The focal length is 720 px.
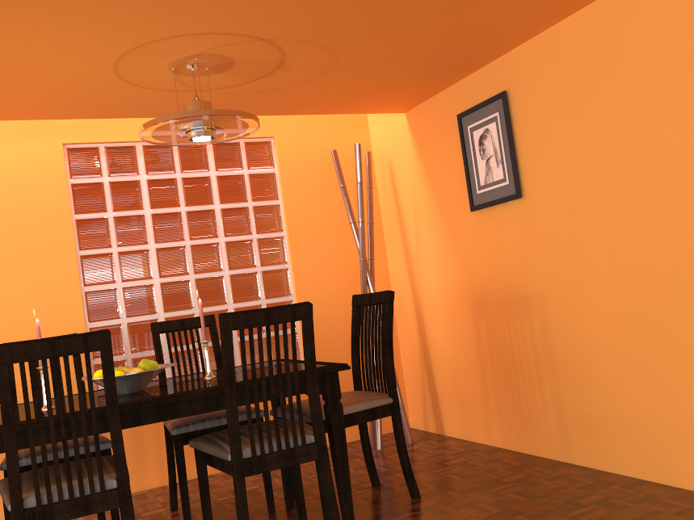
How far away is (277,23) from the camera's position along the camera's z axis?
92.5 inches

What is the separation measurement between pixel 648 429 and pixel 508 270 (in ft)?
2.97

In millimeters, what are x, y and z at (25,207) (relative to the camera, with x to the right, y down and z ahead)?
(-1508, -244, 3371)

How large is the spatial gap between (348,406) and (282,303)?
4.43 feet

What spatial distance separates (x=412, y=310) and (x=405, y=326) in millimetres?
138

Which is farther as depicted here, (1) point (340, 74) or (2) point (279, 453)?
(1) point (340, 74)

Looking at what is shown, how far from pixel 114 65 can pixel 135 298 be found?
4.47 ft

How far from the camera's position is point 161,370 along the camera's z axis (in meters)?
2.42

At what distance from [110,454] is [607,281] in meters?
1.91

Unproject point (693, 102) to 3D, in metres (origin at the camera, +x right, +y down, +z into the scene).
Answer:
(1.08, -0.49, 2.23)

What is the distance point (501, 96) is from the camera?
3027 millimetres

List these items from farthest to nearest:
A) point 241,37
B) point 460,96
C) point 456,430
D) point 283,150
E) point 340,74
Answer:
point 283,150 → point 456,430 → point 460,96 → point 340,74 → point 241,37

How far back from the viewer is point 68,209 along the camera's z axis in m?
3.45

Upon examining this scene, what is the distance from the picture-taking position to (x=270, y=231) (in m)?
3.88

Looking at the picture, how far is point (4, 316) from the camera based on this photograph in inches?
129

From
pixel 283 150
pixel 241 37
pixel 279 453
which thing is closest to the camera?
pixel 279 453

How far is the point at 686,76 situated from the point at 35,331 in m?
2.88

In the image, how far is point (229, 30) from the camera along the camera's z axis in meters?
2.36

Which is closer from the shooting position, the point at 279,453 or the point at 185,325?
the point at 279,453

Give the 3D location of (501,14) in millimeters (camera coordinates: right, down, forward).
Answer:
(546, -870, 2547)

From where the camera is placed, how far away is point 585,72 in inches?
103

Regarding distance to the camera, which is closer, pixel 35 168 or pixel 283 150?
pixel 35 168

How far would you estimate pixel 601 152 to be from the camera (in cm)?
259
